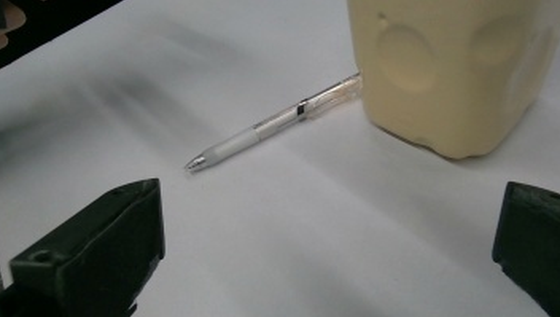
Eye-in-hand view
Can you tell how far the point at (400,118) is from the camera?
7.3 in

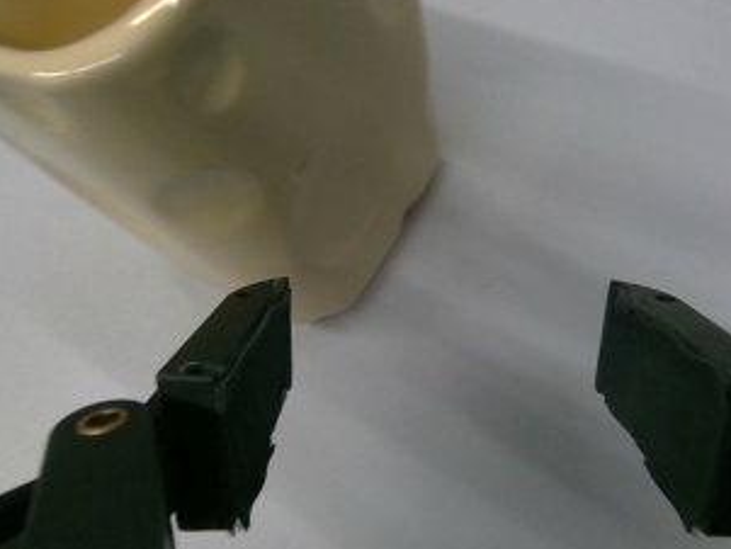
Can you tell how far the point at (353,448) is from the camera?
5.6 in

